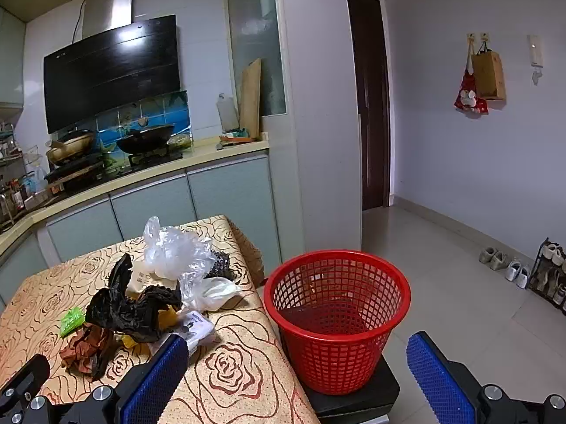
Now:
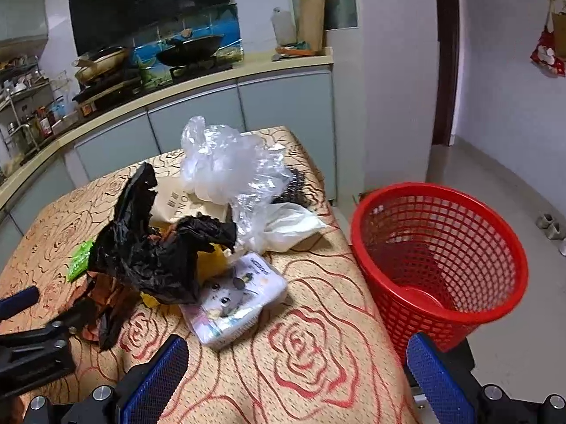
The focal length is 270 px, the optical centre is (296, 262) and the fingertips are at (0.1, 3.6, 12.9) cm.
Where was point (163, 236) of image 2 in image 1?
[136, 298]
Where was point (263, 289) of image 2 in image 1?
[199, 331]
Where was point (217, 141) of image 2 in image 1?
[167, 238]
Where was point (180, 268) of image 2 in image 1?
[148, 318]
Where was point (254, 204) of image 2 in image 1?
[193, 279]
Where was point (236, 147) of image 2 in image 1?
[179, 241]
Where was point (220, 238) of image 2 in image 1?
[172, 299]
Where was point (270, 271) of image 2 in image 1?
[204, 320]
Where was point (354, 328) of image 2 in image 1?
[261, 352]
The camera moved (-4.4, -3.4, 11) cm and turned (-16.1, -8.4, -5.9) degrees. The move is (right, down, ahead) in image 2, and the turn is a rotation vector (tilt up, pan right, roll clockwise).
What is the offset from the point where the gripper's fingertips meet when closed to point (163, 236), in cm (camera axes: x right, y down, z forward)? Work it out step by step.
Match in image 1: (136, 298)
Lens distortion: too large to triangulate
Depth ≈ 15.6 cm
Right of the camera ≈ -8.5 cm
Down from the camera ≈ -1.6 cm
Offset = (right, down, depth) - fingertips = (-8.5, -1.6, 15.6) - (0.1, 3.6, 12.9) = (-8.6, -5.2, 2.7) cm
Between the fingers? no
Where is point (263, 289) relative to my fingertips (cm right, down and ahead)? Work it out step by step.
Match in image 1: (199, 331)
Lens distortion: too large to triangulate
Depth ≈ 18.7 cm
Right of the camera = (x - centre x) · depth / focal length = (263 - 296) · 18.7 / 270 = -2.3 cm
Down from the camera = (y - centre y) · depth / focal length = (289 - 262) · 18.7 / 270 = 1.9 cm
Offset = (right, down, depth) - fingertips = (-2.3, 1.9, 18.7) - (0.1, 3.6, 12.9) = (-2.4, -1.7, 5.8) cm
Between the fingers? no
